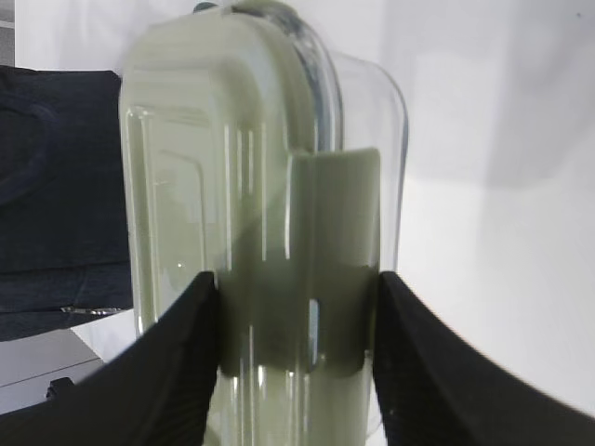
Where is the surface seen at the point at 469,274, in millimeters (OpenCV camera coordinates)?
(87, 35, 234)

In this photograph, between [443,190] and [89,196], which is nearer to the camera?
[443,190]

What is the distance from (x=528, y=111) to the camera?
0.684 feet

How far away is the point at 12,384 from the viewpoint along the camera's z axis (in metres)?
1.510

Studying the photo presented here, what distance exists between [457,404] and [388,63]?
0.739 feet

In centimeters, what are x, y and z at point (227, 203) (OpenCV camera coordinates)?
(-1.5, -0.1, 9.7)

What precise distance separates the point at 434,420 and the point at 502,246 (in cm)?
17.2

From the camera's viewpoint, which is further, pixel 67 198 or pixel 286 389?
pixel 67 198

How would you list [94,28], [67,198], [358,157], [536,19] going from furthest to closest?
[94,28] → [67,198] → [536,19] → [358,157]

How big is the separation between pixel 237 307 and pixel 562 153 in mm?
168

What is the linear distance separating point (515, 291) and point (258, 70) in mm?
184

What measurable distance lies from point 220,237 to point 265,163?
0.024 metres

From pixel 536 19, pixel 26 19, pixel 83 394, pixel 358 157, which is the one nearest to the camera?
pixel 83 394

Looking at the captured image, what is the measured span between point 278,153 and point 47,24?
0.732 metres

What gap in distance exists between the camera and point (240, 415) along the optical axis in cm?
10.9

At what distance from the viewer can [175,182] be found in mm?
125

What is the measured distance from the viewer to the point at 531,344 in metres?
0.216

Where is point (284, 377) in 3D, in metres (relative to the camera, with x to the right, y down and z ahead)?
(-0.003, 0.036, 0.097)

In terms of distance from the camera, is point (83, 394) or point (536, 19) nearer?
point (83, 394)

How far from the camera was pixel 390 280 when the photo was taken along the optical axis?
109 millimetres

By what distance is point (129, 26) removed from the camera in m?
0.485

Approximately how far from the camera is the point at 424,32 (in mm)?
242

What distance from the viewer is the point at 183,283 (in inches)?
5.21
